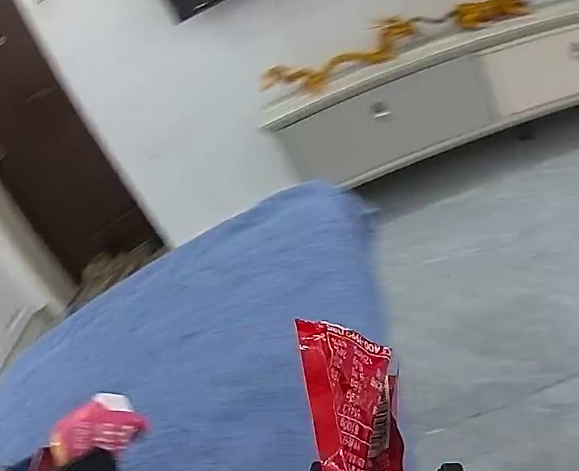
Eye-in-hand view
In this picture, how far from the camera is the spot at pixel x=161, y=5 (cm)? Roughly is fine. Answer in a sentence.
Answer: The spot at pixel x=161, y=5 is at a depth of 153 cm.
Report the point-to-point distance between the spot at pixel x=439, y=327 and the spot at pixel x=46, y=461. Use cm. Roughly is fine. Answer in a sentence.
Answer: The distance of the spot at pixel x=439, y=327 from the spot at pixel x=46, y=461 is about 88 cm.
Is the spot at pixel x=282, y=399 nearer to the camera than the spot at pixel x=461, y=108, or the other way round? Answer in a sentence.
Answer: Of the spot at pixel x=461, y=108 and the spot at pixel x=282, y=399, the one in front from the camera's view is the spot at pixel x=282, y=399.
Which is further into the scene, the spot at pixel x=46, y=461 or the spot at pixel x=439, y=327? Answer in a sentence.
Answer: Given the spot at pixel x=46, y=461 and the spot at pixel x=439, y=327, the farther one from the lens is the spot at pixel x=439, y=327.
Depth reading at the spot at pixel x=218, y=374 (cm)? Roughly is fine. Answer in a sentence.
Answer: The z-distance from the camera to the spot at pixel x=218, y=374 is 35 cm.
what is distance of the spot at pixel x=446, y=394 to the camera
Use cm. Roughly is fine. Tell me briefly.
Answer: The spot at pixel x=446, y=394 sits 81 cm from the camera.
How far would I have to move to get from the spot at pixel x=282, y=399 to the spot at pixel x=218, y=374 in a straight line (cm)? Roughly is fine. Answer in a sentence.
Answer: The estimated distance from the spot at pixel x=218, y=374 to the spot at pixel x=282, y=399 is 8 cm.
